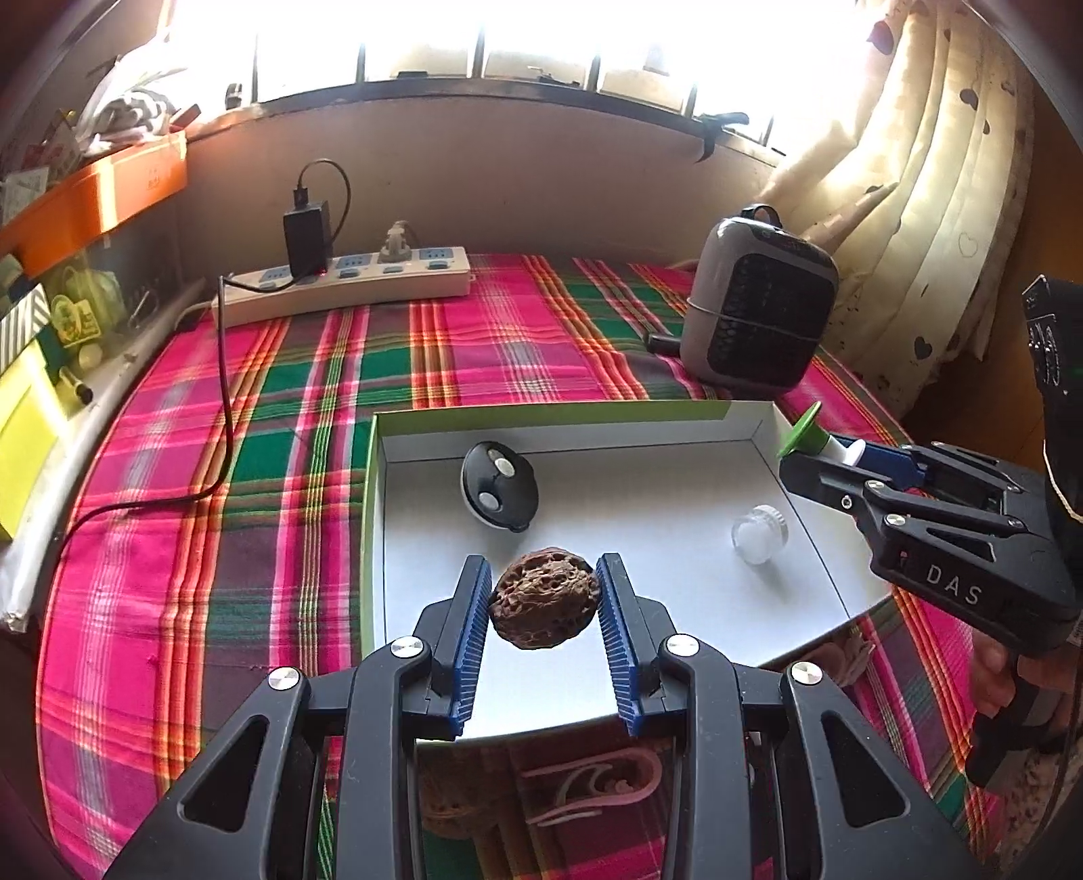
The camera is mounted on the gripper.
Q: If the gripper drifted off the brown wrinkled walnut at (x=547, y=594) and ended up over the power strip, which way did it drift, right or left?
A: left
Q: With the camera looking straight north, which compass direction, east or west, leads from the brown wrinkled walnut toward the power strip?
A: west
Q: In a NumPy image array indexed as img[row, col] with row 0 at the top, is the row index of the power strip larger than that of the black round gadget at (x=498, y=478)?
A: no
Q: Which fits the blank to make this true, closer to or farther from: 'the black round gadget is ___ the camera than the power strip'?
A: closer to
